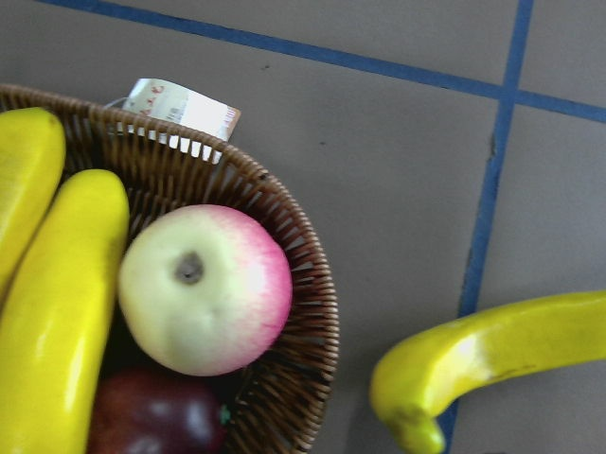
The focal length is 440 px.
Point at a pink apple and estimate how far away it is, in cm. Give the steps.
Pixel: (204, 284)
Endpoints: (144, 229), (265, 350)
Size in pixels = sqrt((265 - 144)^2 + (350 - 229)^2) = 171 px
Physical size ≈ 7.5 cm
Depth = focal length * physical size / size in pixels = 440 * 7.5 / 171 = 19.3 cm
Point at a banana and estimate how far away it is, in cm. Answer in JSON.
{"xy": [487, 347], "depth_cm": 22.2}
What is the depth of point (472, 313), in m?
0.259
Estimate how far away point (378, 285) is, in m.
0.263
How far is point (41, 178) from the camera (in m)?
0.197
